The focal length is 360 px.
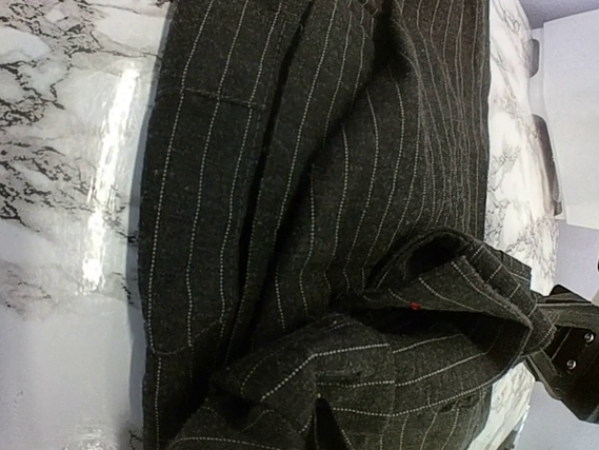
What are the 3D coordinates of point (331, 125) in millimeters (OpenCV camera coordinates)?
(11, -35, 122)

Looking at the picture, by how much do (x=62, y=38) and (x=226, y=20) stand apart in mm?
51

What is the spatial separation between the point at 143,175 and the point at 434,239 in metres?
0.114

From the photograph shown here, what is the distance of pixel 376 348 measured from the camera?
3.74 inches

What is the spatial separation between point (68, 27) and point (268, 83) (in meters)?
0.066

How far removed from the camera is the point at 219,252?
0.102 m

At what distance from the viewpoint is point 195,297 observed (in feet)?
0.313

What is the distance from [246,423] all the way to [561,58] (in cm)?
54.9

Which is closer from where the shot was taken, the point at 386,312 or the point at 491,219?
the point at 386,312

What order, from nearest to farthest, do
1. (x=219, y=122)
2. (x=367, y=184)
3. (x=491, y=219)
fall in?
(x=219, y=122) → (x=367, y=184) → (x=491, y=219)

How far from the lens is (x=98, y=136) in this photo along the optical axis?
88 millimetres

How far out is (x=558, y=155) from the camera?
416 millimetres

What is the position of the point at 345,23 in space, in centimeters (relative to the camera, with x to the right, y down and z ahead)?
(1.8, -7.9, 12.4)

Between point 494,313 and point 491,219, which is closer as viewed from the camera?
point 494,313

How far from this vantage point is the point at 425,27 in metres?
0.168

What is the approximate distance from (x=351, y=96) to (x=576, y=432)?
2.702 ft

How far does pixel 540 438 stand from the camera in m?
0.552

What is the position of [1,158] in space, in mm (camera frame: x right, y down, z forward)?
(-78, -18, 70)

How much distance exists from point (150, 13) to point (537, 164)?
496 millimetres

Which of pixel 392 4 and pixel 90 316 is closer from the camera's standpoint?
pixel 90 316

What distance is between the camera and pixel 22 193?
0.074m

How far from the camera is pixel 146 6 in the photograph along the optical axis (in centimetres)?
9.1

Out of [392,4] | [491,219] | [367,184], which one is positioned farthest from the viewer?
[491,219]
